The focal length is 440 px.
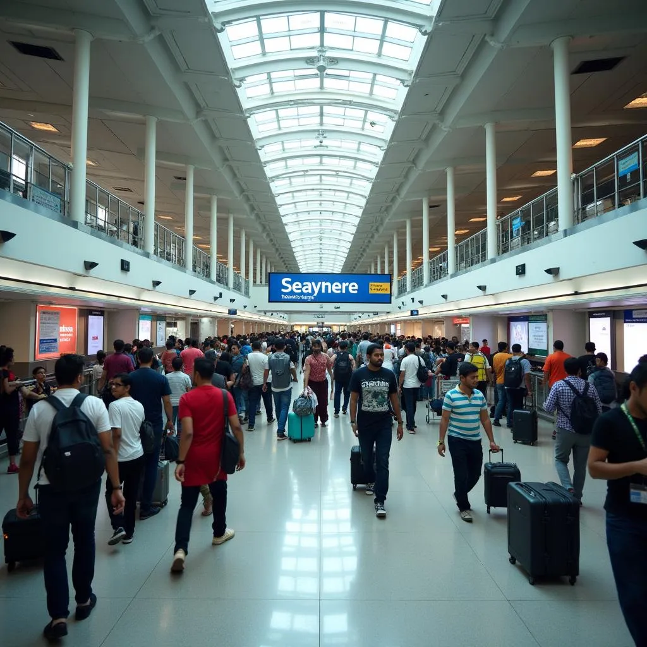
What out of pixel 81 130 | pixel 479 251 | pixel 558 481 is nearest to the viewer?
pixel 558 481

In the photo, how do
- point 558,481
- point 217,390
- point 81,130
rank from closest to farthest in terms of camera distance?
point 217,390 → point 558,481 → point 81,130

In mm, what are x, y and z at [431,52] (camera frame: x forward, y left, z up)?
(10445, -2535, 6370)

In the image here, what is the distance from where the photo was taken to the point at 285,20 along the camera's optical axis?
1095cm

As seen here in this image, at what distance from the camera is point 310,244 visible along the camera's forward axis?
40.1m

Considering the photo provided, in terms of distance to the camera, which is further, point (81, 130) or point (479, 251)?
point (479, 251)

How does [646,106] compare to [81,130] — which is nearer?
[81,130]

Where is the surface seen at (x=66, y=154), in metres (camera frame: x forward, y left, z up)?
(19.09, 11.05, 7.27)

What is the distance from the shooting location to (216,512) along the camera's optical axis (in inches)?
156

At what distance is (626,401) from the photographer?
236 centimetres

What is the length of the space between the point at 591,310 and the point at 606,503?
9.76 m

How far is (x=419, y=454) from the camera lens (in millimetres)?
7148

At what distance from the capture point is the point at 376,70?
1171 cm

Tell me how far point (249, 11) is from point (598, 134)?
12.1 m

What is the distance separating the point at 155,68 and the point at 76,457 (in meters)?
10.9

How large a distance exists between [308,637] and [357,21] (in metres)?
12.6

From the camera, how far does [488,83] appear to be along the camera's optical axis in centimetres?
1128

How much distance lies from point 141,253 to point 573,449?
35.7 ft

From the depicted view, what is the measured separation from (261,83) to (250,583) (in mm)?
13444

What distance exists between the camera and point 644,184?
6.77 meters

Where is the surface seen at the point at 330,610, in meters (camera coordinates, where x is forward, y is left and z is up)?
(3.10, -0.05, -2.00)

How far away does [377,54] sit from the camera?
1177cm
